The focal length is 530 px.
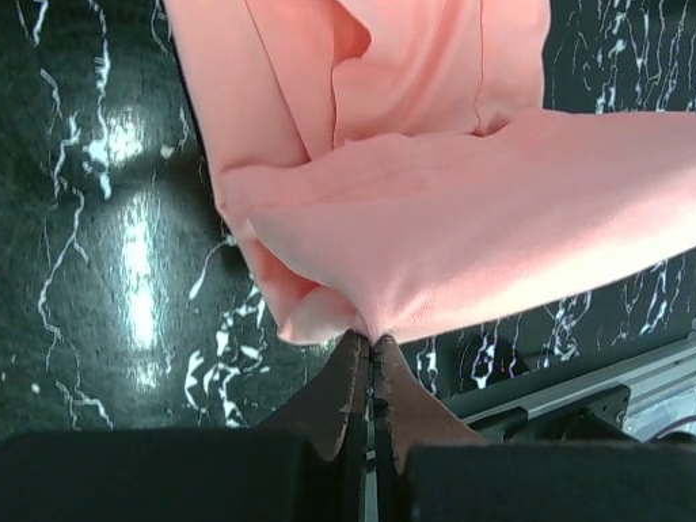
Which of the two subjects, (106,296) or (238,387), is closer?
(106,296)

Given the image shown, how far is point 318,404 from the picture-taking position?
0.088m

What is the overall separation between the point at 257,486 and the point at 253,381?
307 millimetres

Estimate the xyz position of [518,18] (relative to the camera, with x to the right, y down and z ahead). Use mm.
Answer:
(110, -156, 336)

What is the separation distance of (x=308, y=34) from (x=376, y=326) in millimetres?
188

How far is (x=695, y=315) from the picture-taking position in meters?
0.630

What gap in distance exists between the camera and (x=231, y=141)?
0.903ft

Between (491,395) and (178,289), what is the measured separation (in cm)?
29.4

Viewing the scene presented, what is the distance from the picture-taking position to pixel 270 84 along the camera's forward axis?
27.6cm

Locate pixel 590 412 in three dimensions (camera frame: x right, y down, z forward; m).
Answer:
(0.254, 0.159, 0.532)

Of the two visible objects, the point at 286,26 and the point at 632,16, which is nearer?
the point at 286,26

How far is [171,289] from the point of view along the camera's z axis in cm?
28.7

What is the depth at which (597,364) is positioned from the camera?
0.539 m

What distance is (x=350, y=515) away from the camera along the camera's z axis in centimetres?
6.0

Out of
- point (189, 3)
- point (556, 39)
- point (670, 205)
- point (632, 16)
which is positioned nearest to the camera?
point (670, 205)

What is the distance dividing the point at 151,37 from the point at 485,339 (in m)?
0.321

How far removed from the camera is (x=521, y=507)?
0.030 meters
